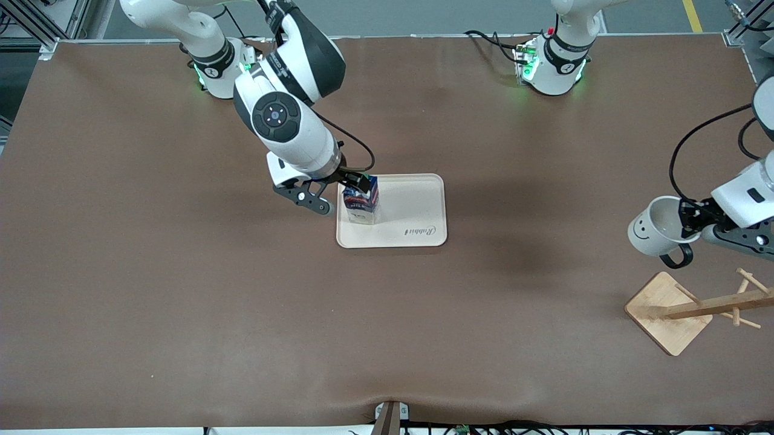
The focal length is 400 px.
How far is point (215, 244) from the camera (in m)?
1.116
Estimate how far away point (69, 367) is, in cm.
100.2
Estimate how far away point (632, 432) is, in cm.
94.1
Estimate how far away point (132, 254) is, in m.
1.110
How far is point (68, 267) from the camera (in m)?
1.097
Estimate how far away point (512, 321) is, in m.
1.026
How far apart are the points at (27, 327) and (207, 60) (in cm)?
85.5
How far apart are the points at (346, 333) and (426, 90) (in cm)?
78.3
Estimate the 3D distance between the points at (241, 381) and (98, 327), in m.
0.414
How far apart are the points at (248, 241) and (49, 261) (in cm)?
54.8
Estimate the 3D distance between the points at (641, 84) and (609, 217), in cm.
48.9
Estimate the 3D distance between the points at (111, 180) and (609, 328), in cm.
145.2
